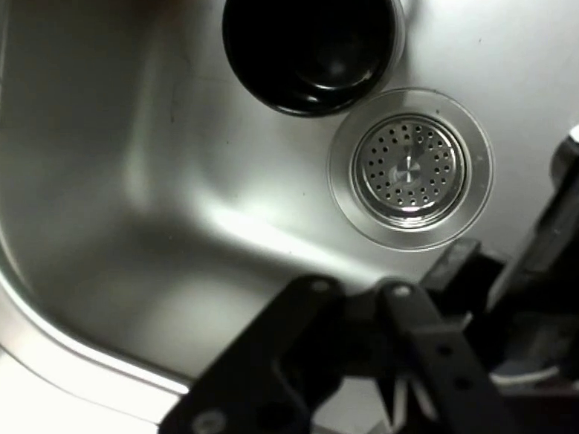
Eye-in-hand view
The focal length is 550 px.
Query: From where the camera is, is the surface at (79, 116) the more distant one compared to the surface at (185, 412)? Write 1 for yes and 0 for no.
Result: 1
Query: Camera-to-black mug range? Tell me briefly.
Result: Estimated at 36.5 cm.
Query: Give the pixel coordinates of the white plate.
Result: The camera can't see the white plate from here.
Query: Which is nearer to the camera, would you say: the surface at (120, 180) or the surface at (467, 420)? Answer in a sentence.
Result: Pretty sure it's the surface at (467, 420).
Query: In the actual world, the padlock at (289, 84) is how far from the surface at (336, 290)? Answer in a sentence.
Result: I don't see the padlock anywhere in the frame.
